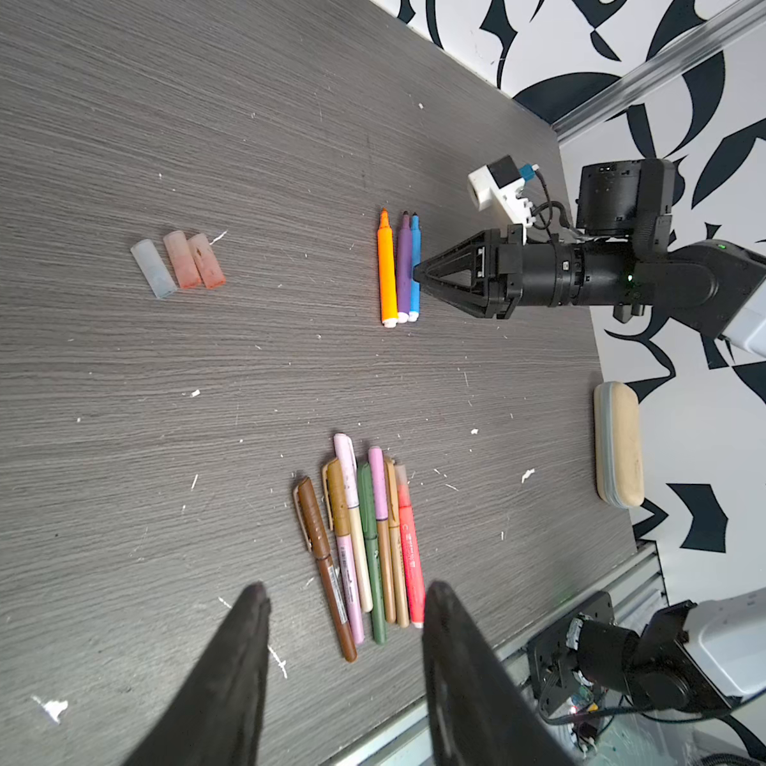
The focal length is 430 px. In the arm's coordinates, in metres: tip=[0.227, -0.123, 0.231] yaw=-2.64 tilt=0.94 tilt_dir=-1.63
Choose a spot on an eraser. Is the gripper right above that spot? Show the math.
Eraser: pixel (147, 256)
Where the gripper would land: (128, 541)
Error right in the image: about -0.013 m, after correcting for the viewing angle (in raw pixels, the point is right of the landing spot)
Error up in the image: about 0.172 m
Image right, in the arm's axes = (cos(yaw), sin(yaw)) = (cos(-2.64), sin(-2.64)) = (-0.877, -0.481)
Image up, in the arm's axes = (-sin(yaw), cos(yaw)) = (0.481, -0.877)
Move = error right * image right + error up * image up = -0.013 * (-0.877, -0.481) + 0.172 * (0.481, -0.877) = (0.094, -0.145) m
Goal = tip + move = (0.227, -0.123) + (0.094, -0.145) = (0.321, -0.268) m
Length of the move = sqrt(0.094^2 + (-0.145)^2) = 0.173 m
Lined up (within 0.02 m)? 0.173 >= 0.02, so no
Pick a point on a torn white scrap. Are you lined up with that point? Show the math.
Torn white scrap: pixel (53, 706)
Where the gripper would land: (128, 541)
Error right in the image: about -0.027 m
Error up in the image: about -0.076 m
Image right, in the arm's axes = (cos(yaw), sin(yaw)) = (cos(-2.64), sin(-2.64)) = (-0.877, -0.481)
Image up, in the arm's axes = (-sin(yaw), cos(yaw)) = (0.481, -0.877)
Move = error right * image right + error up * image up = -0.027 * (-0.877, -0.481) + (-0.076) * (0.481, -0.877) = (-0.013, 0.080) m
Goal = tip + move = (0.227, -0.123) + (-0.013, 0.080) = (0.214, -0.043) m
Length of the move = sqrt((-0.013)^2 + 0.080^2) = 0.081 m
Lined up (within 0.02 m)? 0.081 >= 0.02, so no
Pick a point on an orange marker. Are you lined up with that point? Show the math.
Orange marker: pixel (385, 227)
Where the gripper would land: (128, 541)
Error right in the image: about 0.210 m
Error up in the image: about 0.276 m
Image right, in the arm's axes = (cos(yaw), sin(yaw)) = (cos(-2.64), sin(-2.64)) = (-0.877, -0.481)
Image up, in the arm's axes = (-sin(yaw), cos(yaw)) = (0.481, -0.877)
Move = error right * image right + error up * image up = 0.210 * (-0.877, -0.481) + 0.276 * (0.481, -0.877) = (-0.051, -0.343) m
Goal = tip + move = (0.227, -0.123) + (-0.051, -0.343) = (0.176, -0.466) m
Length of the move = sqrt((-0.051)^2 + (-0.343)^2) = 0.347 m
Lined up (within 0.02 m)? 0.347 >= 0.02, so no
